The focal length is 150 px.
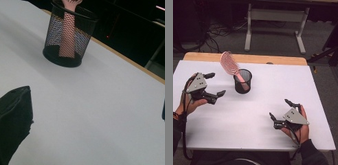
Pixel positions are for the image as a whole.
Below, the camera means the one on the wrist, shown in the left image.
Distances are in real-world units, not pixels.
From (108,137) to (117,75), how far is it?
0.599 ft

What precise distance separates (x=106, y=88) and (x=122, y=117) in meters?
0.07

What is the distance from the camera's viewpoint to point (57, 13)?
0.24m

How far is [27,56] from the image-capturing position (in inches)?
10.81

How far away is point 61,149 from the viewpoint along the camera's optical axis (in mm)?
153

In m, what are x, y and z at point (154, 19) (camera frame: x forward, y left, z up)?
(1.428, -0.696, 0.609)

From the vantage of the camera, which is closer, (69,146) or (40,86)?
(69,146)

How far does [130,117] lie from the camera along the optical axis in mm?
231

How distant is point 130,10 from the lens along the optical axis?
1.47m

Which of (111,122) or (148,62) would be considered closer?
(111,122)

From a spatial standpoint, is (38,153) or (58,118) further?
(58,118)

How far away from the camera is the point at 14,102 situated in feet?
0.23

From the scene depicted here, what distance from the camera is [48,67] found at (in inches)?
10.61

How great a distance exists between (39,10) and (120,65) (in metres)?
0.38

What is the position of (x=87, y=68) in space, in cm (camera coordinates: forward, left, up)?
(31.7, -1.1, 3.0)

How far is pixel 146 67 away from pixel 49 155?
1.69 metres

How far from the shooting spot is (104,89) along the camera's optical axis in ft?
0.89

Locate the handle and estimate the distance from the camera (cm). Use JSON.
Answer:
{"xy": [67, 34], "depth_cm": 25.5}
